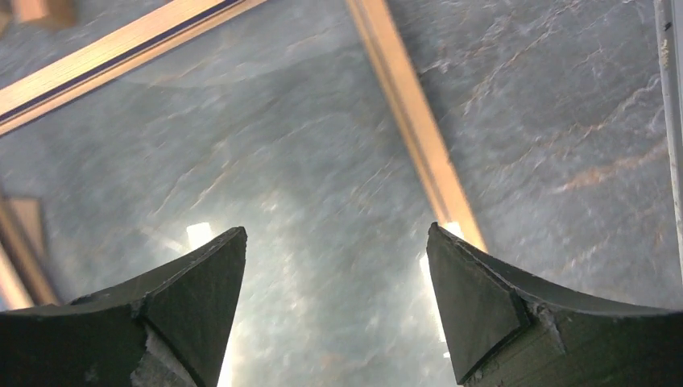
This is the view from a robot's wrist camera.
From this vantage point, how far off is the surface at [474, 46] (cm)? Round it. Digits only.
23

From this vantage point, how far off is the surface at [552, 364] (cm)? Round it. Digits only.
6

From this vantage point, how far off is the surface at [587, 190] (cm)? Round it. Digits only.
23

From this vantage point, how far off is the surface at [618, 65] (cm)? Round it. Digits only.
22

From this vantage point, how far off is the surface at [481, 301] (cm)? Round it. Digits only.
9

